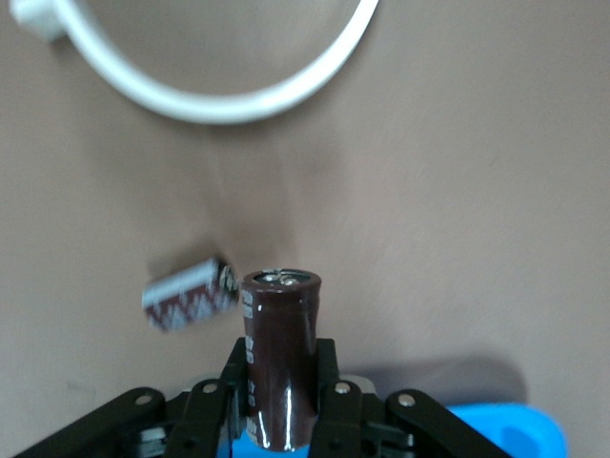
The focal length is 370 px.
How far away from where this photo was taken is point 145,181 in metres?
0.209

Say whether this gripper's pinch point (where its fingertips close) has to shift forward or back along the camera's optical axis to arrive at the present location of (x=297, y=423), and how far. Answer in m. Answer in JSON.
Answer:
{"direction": "back", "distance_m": 0.028}

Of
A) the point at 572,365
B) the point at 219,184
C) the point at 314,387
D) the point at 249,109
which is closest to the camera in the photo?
the point at 314,387

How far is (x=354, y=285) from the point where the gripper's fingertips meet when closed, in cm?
7.5

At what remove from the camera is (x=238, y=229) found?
0.705ft

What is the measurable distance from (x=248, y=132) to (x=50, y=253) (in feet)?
0.468

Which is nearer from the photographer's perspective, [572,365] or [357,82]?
[357,82]

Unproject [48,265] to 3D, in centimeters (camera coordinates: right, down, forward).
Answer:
(-15.9, 2.0, 22.4)

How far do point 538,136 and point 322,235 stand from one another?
128mm

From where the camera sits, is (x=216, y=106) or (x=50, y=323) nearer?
(x=216, y=106)

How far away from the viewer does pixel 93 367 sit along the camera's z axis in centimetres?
24.2

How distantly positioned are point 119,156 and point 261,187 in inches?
3.20

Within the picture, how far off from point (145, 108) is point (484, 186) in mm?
191

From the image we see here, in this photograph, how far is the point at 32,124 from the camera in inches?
7.98

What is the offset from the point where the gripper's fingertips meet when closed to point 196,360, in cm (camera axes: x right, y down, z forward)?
(-6.2, 2.0, 7.4)

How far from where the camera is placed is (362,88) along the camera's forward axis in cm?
19.3

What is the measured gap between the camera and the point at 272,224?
214 mm

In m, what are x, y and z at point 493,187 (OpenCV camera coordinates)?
(0.103, -0.025, 0.204)

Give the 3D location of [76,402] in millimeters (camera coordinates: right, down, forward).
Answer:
(-157, 115, 249)

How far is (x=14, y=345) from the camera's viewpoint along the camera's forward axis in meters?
0.239

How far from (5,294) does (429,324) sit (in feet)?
0.870

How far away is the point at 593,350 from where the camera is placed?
8.97 inches

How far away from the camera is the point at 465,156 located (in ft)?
0.659

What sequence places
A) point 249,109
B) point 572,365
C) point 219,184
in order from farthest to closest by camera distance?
point 572,365 → point 219,184 → point 249,109

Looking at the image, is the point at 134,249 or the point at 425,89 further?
the point at 134,249

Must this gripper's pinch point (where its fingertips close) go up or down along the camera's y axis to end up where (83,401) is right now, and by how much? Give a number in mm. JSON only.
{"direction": "down", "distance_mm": 52}
